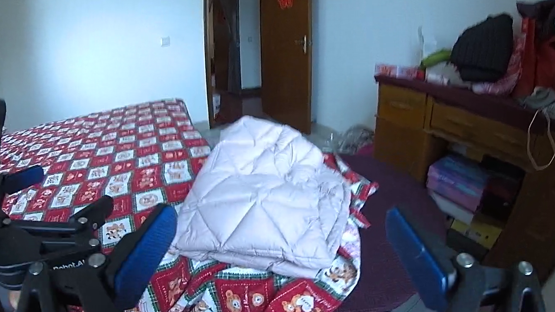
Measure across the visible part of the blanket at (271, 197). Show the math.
Real size: about 24.4 cm
Endpoints: (194, 182), (348, 213)
Size in the image = sqrt((348 - 194)^2 + (213 - 182)^2) = 157 px
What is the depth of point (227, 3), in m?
3.17
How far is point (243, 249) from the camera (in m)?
0.27
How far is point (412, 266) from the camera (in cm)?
8.2
